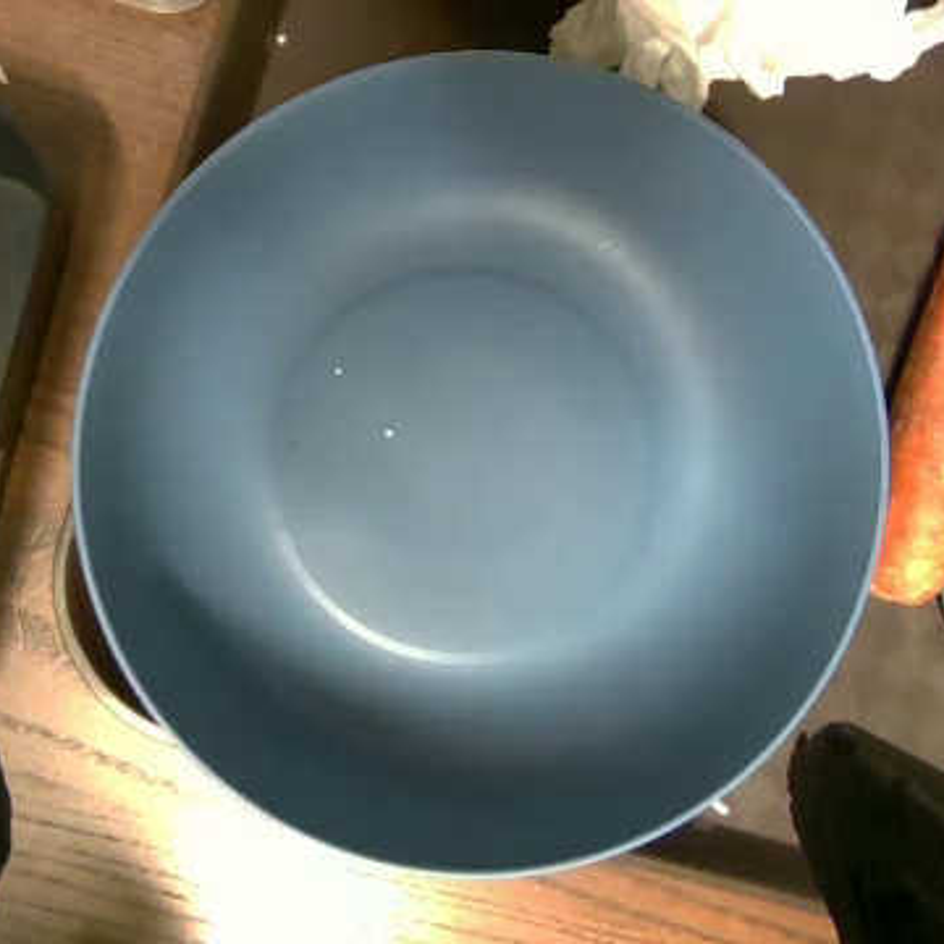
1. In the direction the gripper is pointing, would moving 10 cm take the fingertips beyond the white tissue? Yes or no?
no
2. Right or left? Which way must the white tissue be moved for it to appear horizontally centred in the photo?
left
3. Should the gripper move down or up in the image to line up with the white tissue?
up
